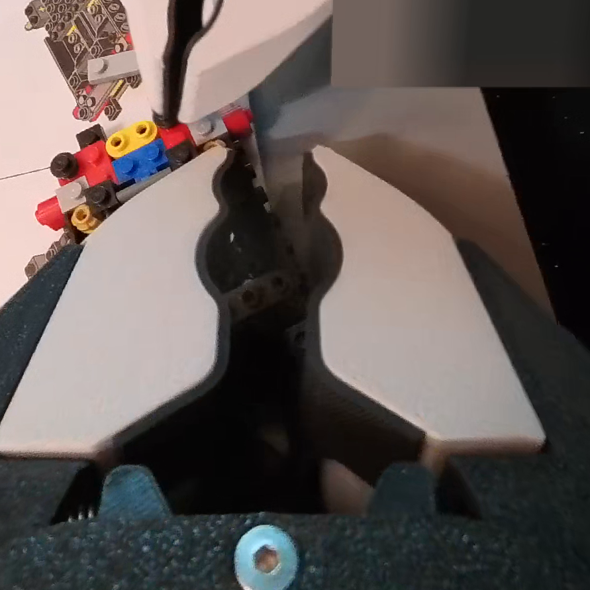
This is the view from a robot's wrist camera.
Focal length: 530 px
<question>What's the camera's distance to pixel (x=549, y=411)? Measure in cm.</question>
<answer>Estimated at 7.2 cm.</answer>
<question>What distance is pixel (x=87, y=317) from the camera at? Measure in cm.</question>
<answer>Pixel (x=87, y=317) sits about 8.1 cm away.</answer>
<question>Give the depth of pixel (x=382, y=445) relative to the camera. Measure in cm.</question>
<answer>7.3 cm or so.</answer>
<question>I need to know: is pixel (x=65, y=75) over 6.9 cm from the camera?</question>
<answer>Yes</answer>
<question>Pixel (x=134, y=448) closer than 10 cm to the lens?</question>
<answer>Yes</answer>
